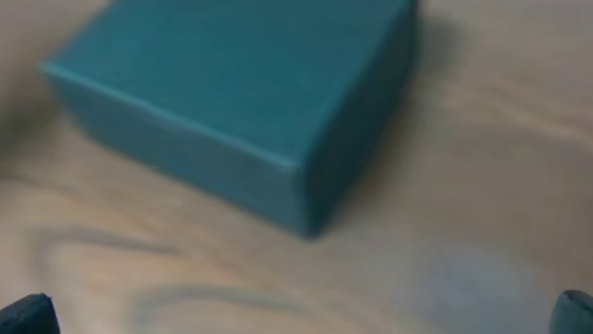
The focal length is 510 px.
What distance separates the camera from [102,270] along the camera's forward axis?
0.333 m

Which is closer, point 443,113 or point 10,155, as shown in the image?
point 443,113

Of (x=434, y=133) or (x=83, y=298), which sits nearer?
(x=83, y=298)

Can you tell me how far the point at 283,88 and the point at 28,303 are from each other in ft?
0.722

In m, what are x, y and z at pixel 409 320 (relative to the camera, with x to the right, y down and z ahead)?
(0.064, 0.087, 0.290)

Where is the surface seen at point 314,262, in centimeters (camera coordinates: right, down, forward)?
(1.1, 5.9, 31.8)

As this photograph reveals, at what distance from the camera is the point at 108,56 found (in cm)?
33.1

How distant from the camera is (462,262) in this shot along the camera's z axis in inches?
12.02

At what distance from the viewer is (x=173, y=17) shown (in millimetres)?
345

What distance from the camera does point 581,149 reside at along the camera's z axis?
341 mm

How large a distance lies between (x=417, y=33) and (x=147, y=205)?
0.759ft

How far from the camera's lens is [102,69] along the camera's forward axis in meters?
0.324

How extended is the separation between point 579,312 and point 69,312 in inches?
12.10

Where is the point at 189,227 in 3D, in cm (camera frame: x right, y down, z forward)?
(-7.2, 4.0, 34.4)

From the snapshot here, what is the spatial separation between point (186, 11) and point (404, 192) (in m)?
0.194

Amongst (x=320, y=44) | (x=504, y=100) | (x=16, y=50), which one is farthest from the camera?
(x=16, y=50)

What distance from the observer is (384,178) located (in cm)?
34.6

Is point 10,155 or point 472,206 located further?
point 10,155

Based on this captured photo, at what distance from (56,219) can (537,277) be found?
0.319m

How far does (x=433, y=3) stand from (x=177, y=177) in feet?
0.892

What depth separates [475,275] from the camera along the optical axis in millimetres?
300

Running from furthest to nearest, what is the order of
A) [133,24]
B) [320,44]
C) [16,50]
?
[16,50] → [133,24] → [320,44]

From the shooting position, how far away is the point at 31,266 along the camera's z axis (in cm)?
34.2
